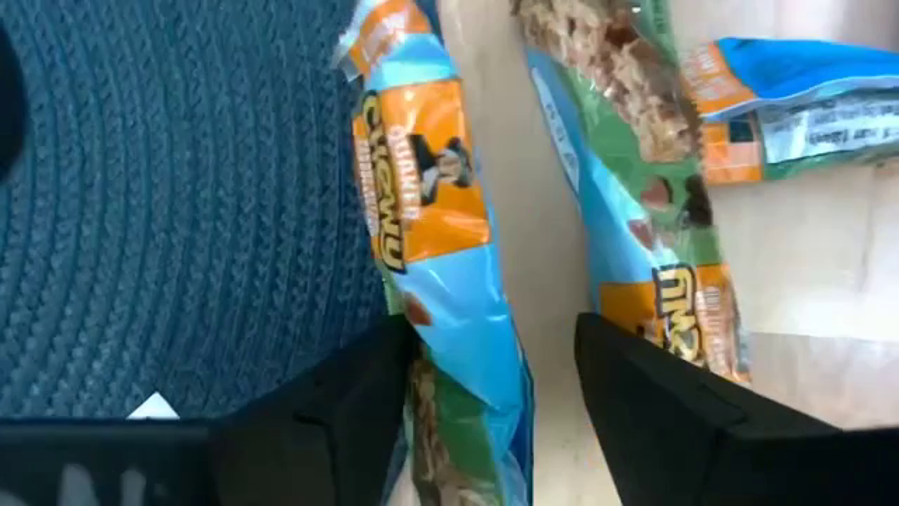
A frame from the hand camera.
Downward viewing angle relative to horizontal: 86 degrees
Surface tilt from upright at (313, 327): 90 degrees
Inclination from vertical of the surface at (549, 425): 90 degrees
